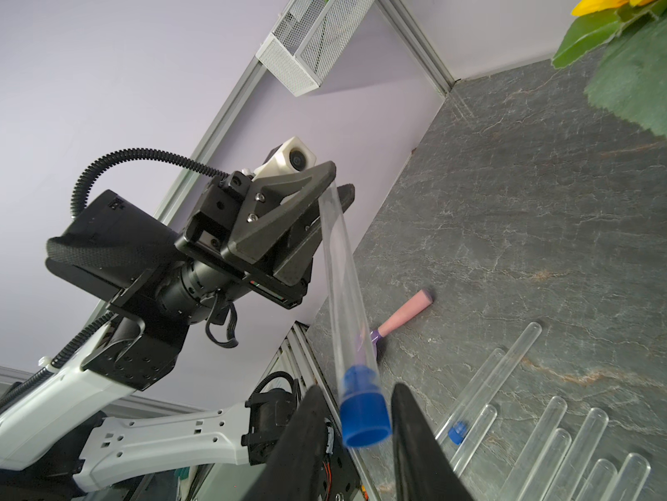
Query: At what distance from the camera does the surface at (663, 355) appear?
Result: 8.8 in, roughly.
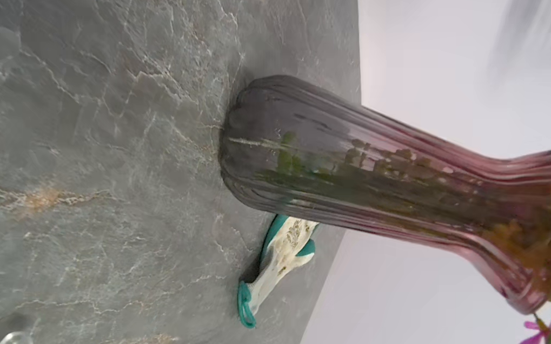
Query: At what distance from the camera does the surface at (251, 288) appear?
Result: 14.4 in, roughly.
